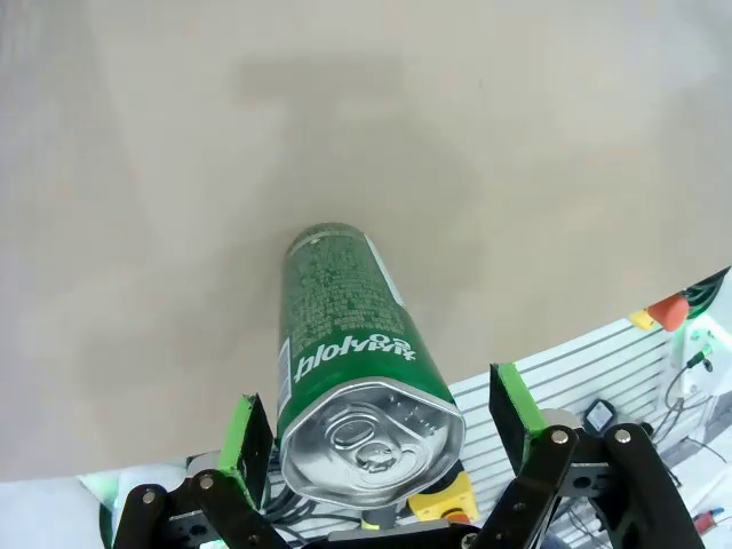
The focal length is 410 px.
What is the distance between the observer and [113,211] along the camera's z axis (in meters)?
0.191

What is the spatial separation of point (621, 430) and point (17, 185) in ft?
0.971

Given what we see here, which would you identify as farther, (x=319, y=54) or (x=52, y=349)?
(x=52, y=349)

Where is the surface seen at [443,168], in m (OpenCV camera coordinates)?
(0.041, -0.060, 0.213)

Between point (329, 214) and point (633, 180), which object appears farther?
point (633, 180)

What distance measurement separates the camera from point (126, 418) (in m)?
0.244

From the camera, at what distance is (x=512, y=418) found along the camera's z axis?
11.6 cm

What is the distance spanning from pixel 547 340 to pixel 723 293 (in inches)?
15.42

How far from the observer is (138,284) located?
0.210 meters

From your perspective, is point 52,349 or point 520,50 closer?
point 520,50

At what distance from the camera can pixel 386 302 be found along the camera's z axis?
138 millimetres

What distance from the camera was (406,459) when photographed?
0.107 metres

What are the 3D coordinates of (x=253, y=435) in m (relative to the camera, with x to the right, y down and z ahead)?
(-0.037, 0.050, 0.125)

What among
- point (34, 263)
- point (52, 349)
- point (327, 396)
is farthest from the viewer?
point (52, 349)

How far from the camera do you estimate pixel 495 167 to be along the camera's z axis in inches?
8.54

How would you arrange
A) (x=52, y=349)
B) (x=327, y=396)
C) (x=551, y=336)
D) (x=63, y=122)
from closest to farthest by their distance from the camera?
(x=327, y=396), (x=63, y=122), (x=52, y=349), (x=551, y=336)

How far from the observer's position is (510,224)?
232 millimetres

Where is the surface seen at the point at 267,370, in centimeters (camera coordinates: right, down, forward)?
(-6.1, 5.4, 24.5)

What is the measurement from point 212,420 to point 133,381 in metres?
0.059

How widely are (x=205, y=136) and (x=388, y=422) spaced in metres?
0.161

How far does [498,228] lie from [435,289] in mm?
52

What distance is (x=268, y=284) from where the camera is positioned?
0.223 m

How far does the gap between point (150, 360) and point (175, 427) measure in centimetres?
5.6
